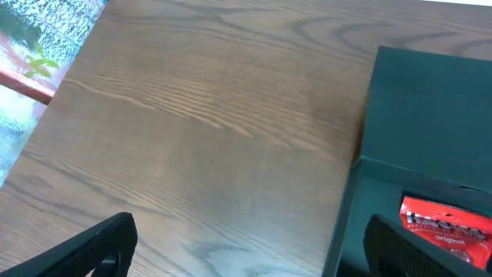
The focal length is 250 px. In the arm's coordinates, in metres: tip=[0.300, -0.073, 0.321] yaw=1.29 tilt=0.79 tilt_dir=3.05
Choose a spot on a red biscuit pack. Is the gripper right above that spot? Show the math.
Red biscuit pack: pixel (457, 229)
Going straight down, the gripper lands at: (283, 223)
Gap right in the image ≈ 0.233 m
Gap up in the image ≈ -0.006 m
Image right, in the arm's axes = (cos(yaw), sin(yaw)) = (cos(1.29), sin(1.29)) = (0.277, 0.961)
Image up, in the arm's axes = (-sin(yaw), cos(yaw)) = (-0.961, 0.277)
Move = gap right * image right + gap up * image up = 0.233 * (0.277, 0.961) + (-0.006) * (-0.961, 0.277) = (0.070, 0.222) m
New position = tip + move = (0.300, -0.073) + (0.070, 0.222) = (0.370, 0.149) m
Distance to move = sqrt(0.070^2 + 0.222^2) = 0.233 m
Lined up (within 0.02 m)? 0.233 >= 0.02, so no
